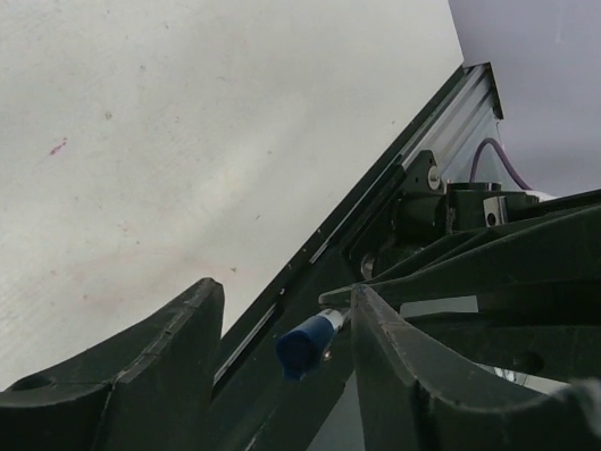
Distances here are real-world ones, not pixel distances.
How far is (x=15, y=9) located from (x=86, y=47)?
0.043m

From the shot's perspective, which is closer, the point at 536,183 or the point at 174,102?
the point at 174,102

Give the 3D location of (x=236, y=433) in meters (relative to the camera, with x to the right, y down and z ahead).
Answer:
(-0.055, 0.180, 0.421)

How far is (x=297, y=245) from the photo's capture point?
46.4 cm

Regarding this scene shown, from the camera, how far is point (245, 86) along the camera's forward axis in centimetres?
41.1

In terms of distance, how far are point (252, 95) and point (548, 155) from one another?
547 mm

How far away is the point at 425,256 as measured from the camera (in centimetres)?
22.5

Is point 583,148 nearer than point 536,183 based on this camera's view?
Yes

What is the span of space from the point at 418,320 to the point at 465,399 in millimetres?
133

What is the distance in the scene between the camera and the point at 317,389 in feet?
1.610

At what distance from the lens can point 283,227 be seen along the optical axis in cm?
45.1

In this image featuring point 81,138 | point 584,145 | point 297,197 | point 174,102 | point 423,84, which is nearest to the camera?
point 81,138

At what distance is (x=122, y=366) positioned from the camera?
0.082 metres

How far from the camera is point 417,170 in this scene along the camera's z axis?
593 mm

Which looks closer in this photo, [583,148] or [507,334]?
[507,334]

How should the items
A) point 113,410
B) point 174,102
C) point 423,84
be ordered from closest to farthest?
point 113,410 < point 174,102 < point 423,84

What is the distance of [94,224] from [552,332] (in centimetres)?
27.8

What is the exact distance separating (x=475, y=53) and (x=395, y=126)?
24.2cm

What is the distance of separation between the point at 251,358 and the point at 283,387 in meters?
0.053

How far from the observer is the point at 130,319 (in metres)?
0.348

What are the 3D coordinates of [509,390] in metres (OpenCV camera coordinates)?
(0.030, 0.024, 0.071)

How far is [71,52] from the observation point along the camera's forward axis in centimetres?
31.0

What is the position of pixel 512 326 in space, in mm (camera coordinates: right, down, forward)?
(74, 35, 169)
